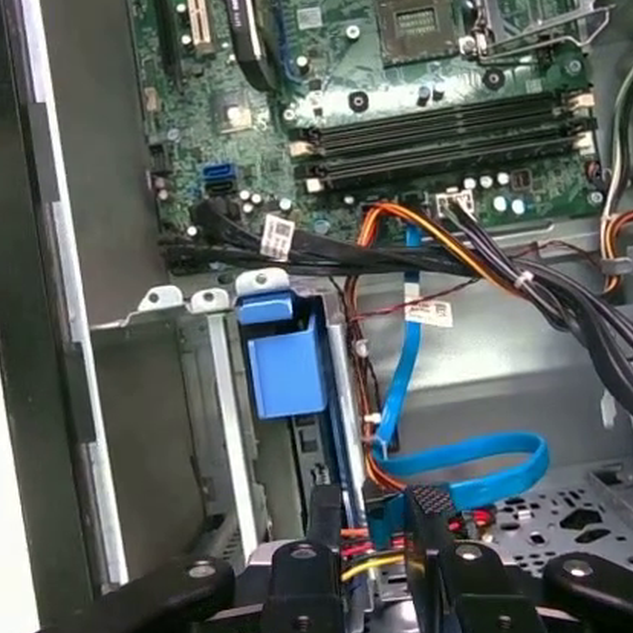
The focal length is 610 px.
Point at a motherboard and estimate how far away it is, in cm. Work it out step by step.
Pixel: (341, 58)
Edge pixels: (138, 73), (587, 73)
Span in the image = 587 − 138 = 449 px
Physical span ≈ 25.1 cm
Depth = focal length × physical span / span in the image = 610 × 25.1 / 449 = 34.1 cm
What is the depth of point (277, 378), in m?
0.197
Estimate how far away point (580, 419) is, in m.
0.346
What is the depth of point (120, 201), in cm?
28.7
